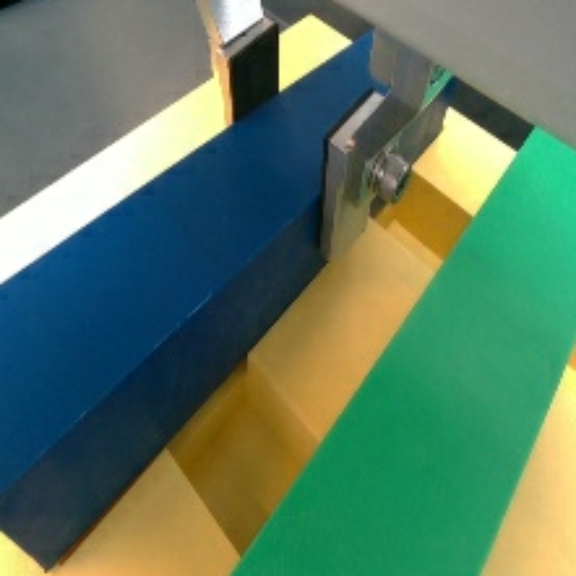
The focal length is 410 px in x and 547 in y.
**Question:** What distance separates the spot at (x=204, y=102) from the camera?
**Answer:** It's 7.6 inches away.

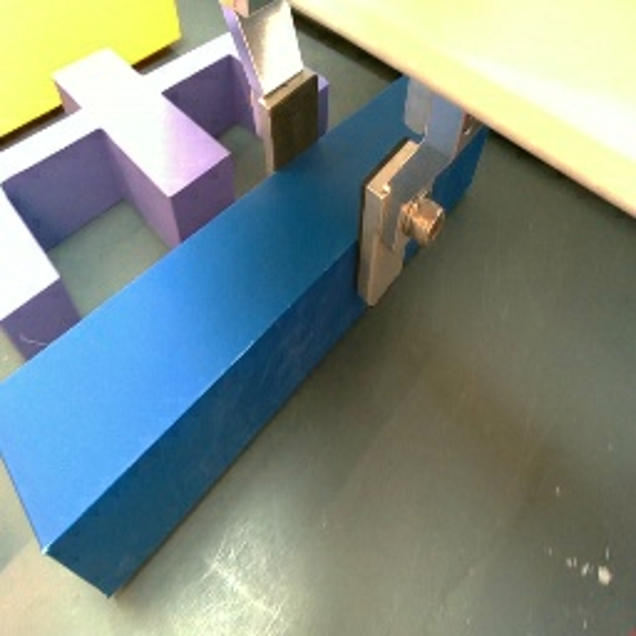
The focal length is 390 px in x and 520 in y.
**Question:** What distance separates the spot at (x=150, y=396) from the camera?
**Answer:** It's 3.9 inches away.

